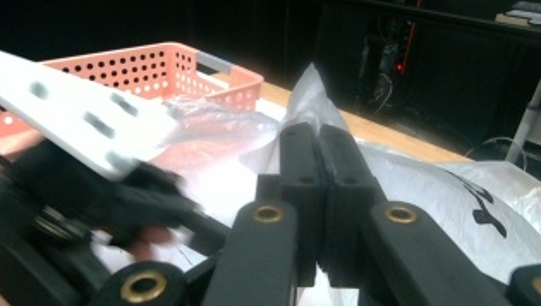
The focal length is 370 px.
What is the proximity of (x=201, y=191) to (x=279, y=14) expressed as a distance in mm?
1232

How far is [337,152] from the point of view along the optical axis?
0.094 metres

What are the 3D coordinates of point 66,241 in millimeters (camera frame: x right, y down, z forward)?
(-88, 38, 164)

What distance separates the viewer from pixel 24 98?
0.142m

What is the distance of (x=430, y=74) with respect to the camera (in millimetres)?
1887

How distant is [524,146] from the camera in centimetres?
153.9

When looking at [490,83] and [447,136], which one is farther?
[447,136]

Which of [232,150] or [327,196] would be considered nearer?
[327,196]

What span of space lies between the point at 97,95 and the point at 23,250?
70 millimetres

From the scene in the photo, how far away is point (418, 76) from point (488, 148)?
0.526 metres

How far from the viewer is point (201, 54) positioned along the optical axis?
1.666ft

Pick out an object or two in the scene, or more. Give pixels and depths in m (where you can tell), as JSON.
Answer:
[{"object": "bag", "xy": [437, 179]}, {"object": "basket", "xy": [151, 64], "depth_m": 0.554}]

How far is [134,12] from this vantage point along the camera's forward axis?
1.054 m

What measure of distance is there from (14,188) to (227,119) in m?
0.283

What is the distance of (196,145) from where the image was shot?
16.38 inches

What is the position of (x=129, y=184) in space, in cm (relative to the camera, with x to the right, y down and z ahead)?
(-7.8, 1.7, 21.0)

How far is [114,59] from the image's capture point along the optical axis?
510 mm

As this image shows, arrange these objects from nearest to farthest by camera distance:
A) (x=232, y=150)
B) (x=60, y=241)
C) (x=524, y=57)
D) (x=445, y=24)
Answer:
(x=60, y=241) < (x=232, y=150) < (x=445, y=24) < (x=524, y=57)
